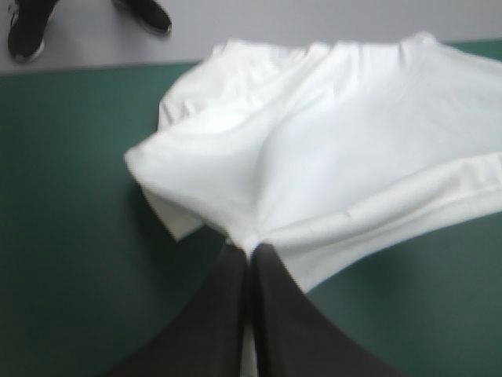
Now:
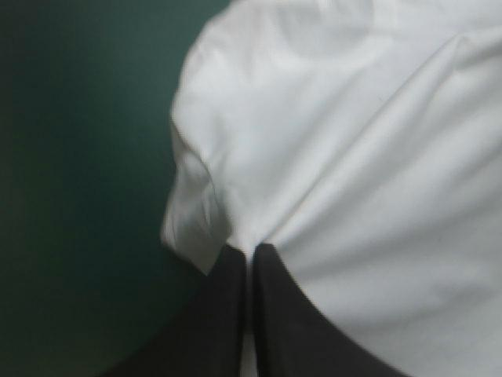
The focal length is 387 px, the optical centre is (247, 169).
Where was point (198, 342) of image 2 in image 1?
on the gripper
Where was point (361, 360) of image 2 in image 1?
on the gripper
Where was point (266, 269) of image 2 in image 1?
on the gripper
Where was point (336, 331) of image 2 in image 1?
on the gripper
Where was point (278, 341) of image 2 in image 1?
on the gripper
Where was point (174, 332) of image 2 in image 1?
on the gripper
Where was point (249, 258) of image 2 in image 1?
on the gripper
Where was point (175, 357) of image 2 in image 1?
on the gripper
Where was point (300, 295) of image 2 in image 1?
on the gripper
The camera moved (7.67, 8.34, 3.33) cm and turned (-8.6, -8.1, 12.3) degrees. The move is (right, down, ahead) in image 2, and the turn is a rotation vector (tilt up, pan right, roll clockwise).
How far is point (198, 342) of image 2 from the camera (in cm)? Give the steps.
In image 1: it moves with the camera, so can't triangulate
Depth ≈ 6.8 cm
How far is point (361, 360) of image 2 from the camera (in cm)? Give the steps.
In image 1: it moves with the camera, so can't triangulate
Depth ≈ 6.2 cm
